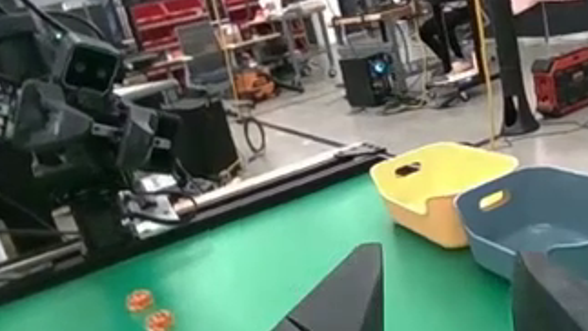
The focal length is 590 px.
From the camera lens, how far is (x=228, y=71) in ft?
15.886

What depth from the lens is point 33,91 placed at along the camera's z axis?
1.726 feet

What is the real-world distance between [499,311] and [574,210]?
4.97 inches

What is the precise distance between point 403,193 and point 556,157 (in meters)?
2.269

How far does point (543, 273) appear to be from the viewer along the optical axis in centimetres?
8.6

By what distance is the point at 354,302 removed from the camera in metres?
0.080

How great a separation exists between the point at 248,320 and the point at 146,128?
8.38 inches

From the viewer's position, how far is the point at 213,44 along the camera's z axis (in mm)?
4798

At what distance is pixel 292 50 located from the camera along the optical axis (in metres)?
4.912

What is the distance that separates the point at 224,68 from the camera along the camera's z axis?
4852 millimetres

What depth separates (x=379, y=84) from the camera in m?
4.273

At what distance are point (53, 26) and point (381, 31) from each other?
4.303 metres

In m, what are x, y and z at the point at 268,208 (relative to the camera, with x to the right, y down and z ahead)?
(-0.030, 0.055, 0.781)

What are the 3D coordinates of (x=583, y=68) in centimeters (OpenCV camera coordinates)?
(176.8, -60.1, 338.5)

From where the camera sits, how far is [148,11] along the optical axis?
4.812 m

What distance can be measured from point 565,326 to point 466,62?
4.480 metres

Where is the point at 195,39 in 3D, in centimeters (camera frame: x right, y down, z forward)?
(-73.3, -97.7, 475.2)

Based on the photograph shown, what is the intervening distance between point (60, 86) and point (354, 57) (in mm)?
3883
